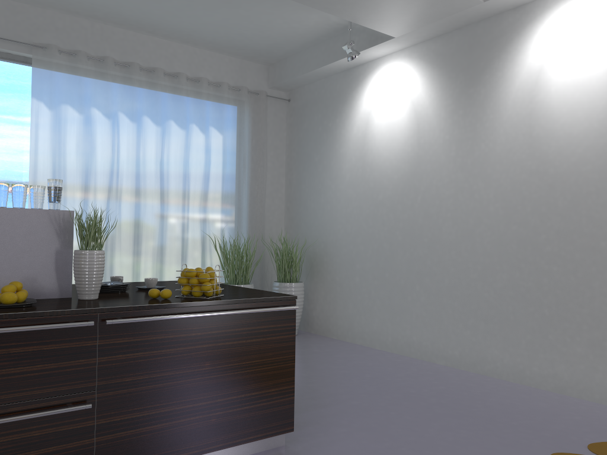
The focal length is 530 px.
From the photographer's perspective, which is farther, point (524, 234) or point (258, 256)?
point (258, 256)

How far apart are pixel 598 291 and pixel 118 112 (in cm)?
497

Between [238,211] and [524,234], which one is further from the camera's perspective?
[238,211]

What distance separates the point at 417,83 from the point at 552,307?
2.55 meters

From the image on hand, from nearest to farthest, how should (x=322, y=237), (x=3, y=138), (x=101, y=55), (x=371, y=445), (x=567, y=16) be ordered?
(x=371, y=445) < (x=567, y=16) < (x=3, y=138) < (x=101, y=55) < (x=322, y=237)

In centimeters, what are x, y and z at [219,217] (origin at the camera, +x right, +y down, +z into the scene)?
(-104, -13, 649)

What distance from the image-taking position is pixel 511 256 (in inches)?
176

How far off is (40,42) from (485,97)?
4.44 meters

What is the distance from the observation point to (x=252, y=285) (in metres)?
6.06

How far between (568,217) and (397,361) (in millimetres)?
2086

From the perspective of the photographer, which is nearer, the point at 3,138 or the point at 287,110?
the point at 3,138

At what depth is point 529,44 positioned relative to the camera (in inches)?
174

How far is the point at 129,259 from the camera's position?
5.80 meters

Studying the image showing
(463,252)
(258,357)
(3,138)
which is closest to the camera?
(258,357)

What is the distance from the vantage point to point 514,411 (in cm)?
367

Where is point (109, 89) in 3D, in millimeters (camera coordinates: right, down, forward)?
(-2092, -1496, 5683)

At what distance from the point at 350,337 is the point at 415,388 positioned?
1886 millimetres

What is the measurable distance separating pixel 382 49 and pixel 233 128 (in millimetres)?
2147

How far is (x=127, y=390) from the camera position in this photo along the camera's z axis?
240 centimetres

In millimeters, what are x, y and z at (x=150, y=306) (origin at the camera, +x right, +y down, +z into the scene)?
(-718, 371, 2463)

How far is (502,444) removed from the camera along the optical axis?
307 centimetres

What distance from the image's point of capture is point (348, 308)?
6109 mm

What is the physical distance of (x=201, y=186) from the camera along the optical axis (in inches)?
249
